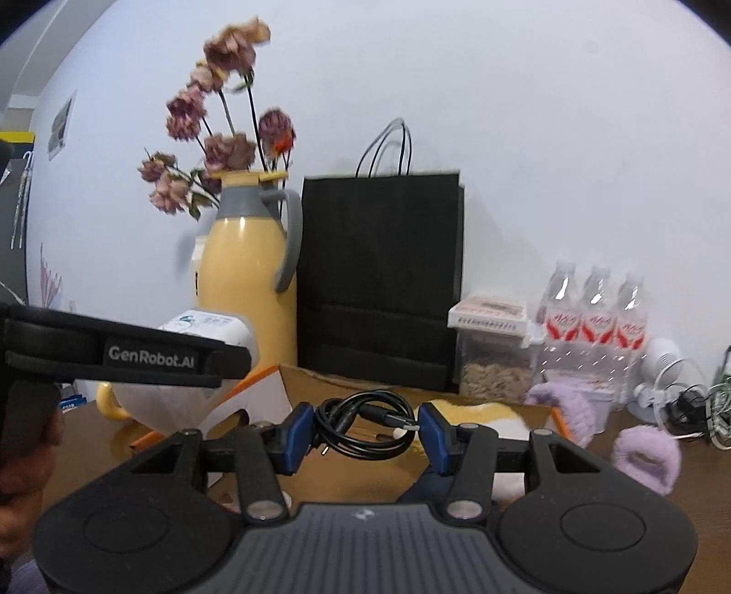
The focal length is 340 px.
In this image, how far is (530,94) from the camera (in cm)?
42.3

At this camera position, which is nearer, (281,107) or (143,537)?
(143,537)

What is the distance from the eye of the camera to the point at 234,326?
196 millimetres

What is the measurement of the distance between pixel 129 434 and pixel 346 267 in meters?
0.387

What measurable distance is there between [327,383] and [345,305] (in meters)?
0.159

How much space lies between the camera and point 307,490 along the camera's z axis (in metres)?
0.290

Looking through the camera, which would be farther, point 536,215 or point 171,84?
point 171,84

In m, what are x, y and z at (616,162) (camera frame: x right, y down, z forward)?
(0.416, -0.278, 0.397)

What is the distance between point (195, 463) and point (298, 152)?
2.159 ft

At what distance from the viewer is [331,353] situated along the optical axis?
533 millimetres

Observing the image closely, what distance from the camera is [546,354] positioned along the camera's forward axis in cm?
46.6

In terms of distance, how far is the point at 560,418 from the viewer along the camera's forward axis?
0.945 feet

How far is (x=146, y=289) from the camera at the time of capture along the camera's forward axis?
86.2cm

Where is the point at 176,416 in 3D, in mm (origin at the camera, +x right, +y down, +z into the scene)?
(-112, 52, 175)

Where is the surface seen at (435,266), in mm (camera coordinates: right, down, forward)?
(92, -84, 443)

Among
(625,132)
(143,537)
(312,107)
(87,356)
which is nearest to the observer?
(143,537)

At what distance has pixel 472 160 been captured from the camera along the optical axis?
493 millimetres

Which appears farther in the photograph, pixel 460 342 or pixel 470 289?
pixel 470 289

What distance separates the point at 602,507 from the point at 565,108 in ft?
2.017

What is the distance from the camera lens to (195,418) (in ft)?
0.602

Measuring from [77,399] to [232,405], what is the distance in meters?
1.556

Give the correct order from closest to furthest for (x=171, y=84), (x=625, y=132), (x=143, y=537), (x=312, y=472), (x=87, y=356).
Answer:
1. (x=143, y=537)
2. (x=87, y=356)
3. (x=312, y=472)
4. (x=625, y=132)
5. (x=171, y=84)

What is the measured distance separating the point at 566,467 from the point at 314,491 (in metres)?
0.263
